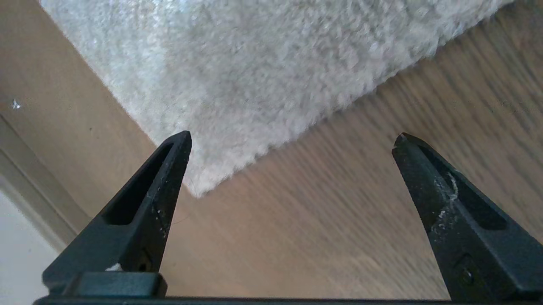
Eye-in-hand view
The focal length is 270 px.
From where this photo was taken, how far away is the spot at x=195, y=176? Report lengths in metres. From the viewpoint of this photo, the spot at x=195, y=176 is 0.219 m away.
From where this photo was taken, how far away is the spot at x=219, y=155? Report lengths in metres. From the viewpoint of this photo, the spot at x=219, y=155 is 0.191 m away.
